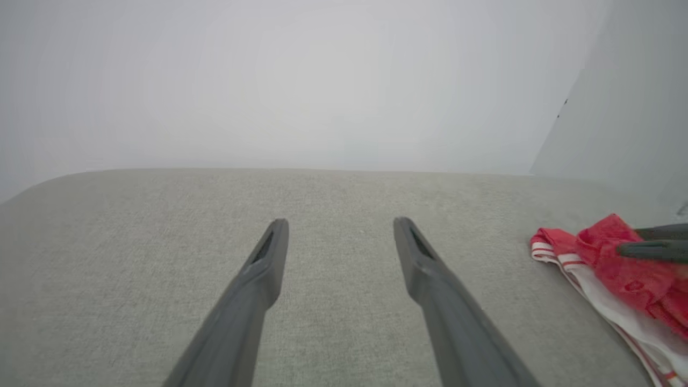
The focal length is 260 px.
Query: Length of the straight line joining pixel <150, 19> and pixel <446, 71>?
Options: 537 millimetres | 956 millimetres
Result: 537 millimetres
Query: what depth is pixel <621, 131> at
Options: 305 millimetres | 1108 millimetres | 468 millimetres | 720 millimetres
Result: 720 millimetres
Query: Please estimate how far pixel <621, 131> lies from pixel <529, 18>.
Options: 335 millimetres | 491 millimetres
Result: 491 millimetres
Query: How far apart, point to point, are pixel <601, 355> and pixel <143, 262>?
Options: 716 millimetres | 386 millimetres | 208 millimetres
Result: 386 millimetres
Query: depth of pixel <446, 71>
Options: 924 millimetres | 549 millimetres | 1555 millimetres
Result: 549 millimetres
